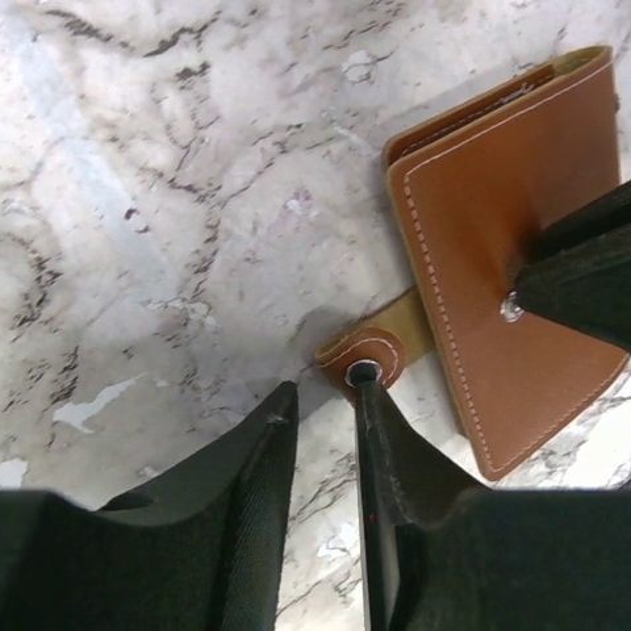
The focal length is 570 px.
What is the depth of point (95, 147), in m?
0.11
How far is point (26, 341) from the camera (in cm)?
11.6
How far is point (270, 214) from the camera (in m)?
0.13
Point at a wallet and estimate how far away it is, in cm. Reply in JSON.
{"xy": [509, 161], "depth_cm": 14.3}
